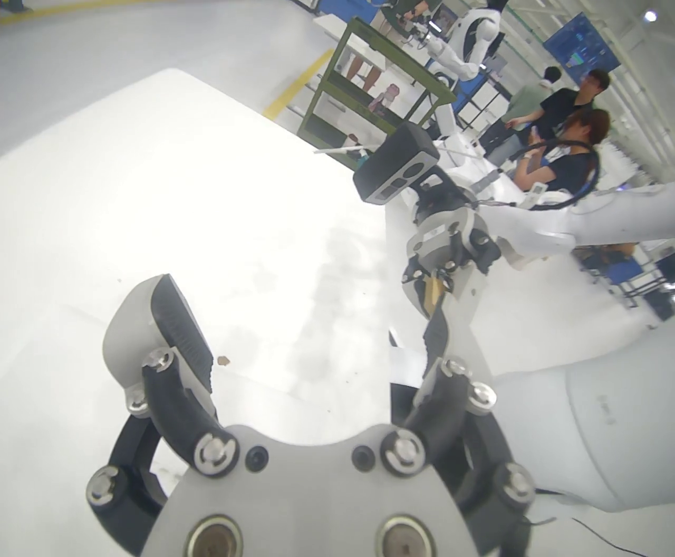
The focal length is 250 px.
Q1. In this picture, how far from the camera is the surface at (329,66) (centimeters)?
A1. 141.8 centimeters.

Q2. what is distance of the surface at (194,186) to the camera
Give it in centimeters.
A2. 38.9 centimeters.

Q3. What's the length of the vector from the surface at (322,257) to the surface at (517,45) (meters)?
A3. 6.014 meters.

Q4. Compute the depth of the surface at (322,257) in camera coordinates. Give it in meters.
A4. 0.450 meters.

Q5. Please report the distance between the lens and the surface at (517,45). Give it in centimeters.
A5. 372.3 centimeters.

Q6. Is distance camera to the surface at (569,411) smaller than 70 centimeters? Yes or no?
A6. Yes.

